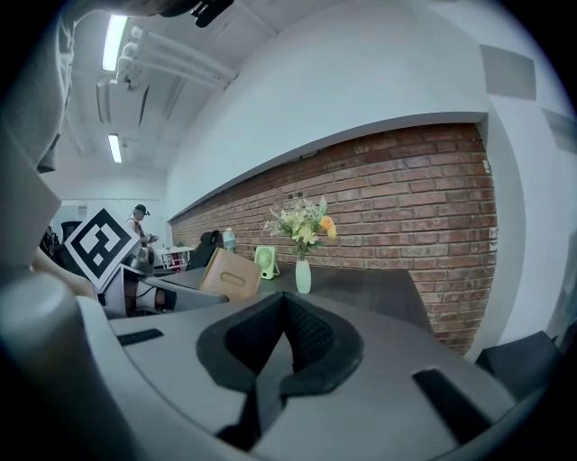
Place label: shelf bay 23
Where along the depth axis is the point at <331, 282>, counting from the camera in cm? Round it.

The point at <331, 282> sits about 54 cm away.

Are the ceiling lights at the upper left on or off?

Switched on

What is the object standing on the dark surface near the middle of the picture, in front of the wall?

It is a pale vase holding flowers.

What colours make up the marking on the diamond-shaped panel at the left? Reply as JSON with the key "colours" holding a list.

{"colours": ["black", "white"]}

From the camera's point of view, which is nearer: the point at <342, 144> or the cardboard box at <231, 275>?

The cardboard box at <231, 275> is closest.

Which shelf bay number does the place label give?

Bay 23

